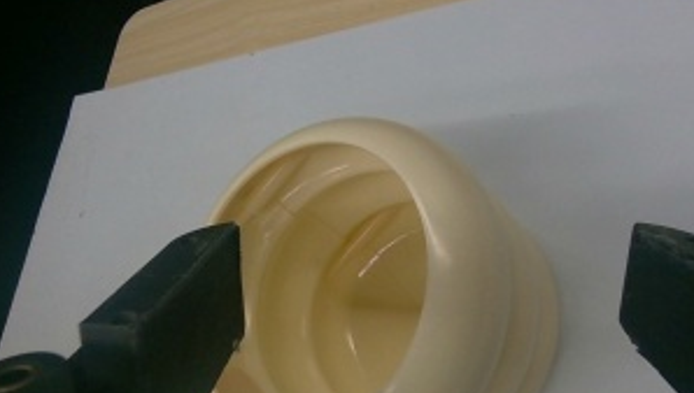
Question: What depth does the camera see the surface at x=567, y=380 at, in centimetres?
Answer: roughly 17.5cm

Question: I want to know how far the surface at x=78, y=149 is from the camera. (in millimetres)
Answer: roughly 414mm

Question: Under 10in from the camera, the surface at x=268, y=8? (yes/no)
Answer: no

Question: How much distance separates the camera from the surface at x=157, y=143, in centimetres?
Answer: roughly 36.1cm

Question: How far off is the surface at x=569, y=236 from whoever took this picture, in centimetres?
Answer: roughly 19.1cm

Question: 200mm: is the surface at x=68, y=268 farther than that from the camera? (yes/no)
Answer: yes

